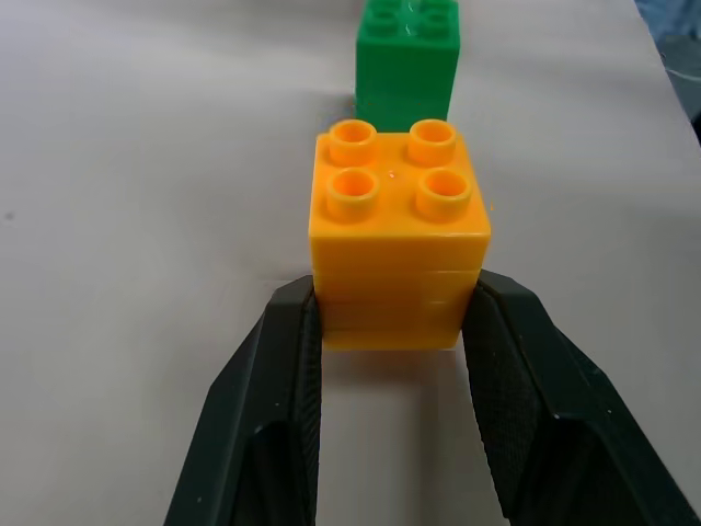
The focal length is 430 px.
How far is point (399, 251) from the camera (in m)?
0.08
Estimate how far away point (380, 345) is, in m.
0.10
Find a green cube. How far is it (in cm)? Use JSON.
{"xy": [408, 46], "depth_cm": 12.7}
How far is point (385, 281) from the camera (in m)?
0.09
